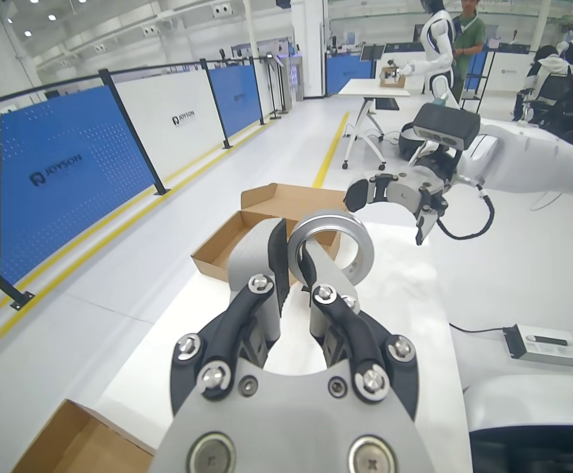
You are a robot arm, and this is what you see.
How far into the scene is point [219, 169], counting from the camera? about 2.81 metres
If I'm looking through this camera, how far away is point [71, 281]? about 1.54 metres
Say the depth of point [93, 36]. about 3.39 metres
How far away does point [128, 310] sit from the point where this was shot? about 1.27 metres
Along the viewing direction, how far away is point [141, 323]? about 1.19 metres
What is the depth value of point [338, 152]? about 2.80 metres
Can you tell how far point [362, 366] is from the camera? about 0.06 metres
